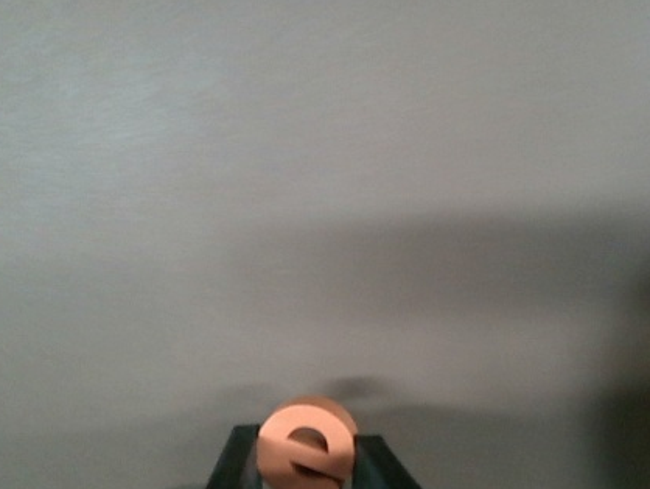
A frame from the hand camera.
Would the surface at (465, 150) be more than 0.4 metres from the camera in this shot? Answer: no
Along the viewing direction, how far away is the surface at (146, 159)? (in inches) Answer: 7.1 inches
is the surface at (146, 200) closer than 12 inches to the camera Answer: yes
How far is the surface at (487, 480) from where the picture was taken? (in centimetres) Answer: 18.1 centimetres
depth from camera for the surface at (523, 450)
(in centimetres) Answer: 17.9 centimetres
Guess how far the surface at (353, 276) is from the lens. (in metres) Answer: 0.179 metres
